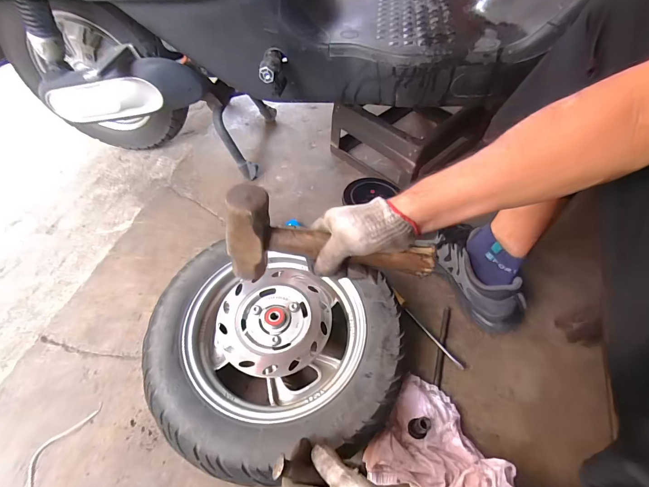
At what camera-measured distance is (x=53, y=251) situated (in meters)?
0.754

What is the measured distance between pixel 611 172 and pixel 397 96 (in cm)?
36.9

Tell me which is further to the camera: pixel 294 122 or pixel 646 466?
pixel 294 122

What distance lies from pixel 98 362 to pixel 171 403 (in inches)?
8.92

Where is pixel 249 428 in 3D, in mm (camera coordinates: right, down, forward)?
(-95, 235, 422)

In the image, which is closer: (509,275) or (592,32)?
(592,32)

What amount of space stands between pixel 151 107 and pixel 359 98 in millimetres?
422

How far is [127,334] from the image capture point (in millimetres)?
597

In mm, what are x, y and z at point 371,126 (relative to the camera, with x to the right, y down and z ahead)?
(105, -261, 750)

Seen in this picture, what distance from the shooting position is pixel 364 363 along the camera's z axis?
18.52 inches

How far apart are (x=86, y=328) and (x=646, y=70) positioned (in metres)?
0.824

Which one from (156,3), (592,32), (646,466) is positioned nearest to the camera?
(646,466)

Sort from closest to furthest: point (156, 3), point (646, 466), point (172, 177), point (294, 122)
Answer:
point (646, 466), point (156, 3), point (172, 177), point (294, 122)

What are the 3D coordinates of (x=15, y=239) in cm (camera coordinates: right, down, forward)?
(-73.2, -0.9, 79.4)

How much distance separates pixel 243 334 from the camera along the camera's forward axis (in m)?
0.484

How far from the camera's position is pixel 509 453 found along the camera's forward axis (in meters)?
0.496

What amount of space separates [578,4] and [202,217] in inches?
29.33

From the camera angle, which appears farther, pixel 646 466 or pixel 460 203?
pixel 460 203

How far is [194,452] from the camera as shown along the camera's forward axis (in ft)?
1.341

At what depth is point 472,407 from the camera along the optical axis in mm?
527

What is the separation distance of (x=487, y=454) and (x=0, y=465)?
0.707 m

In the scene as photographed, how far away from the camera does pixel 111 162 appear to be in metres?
0.954

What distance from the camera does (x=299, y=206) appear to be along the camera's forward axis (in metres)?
0.788
